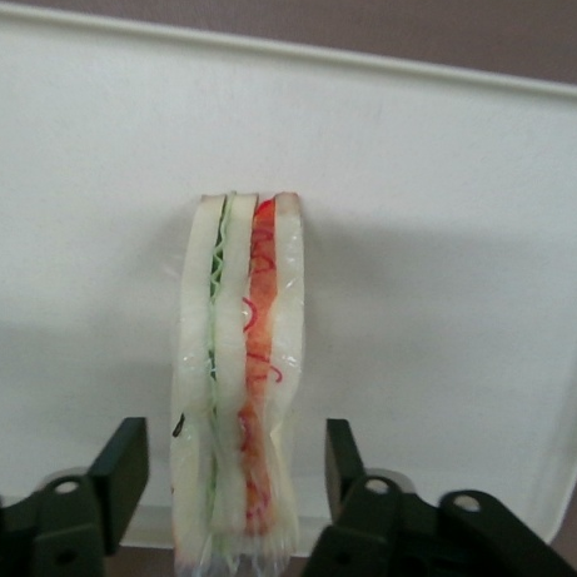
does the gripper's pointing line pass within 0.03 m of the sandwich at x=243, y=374 yes
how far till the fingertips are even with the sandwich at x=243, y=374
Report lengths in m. 0.017
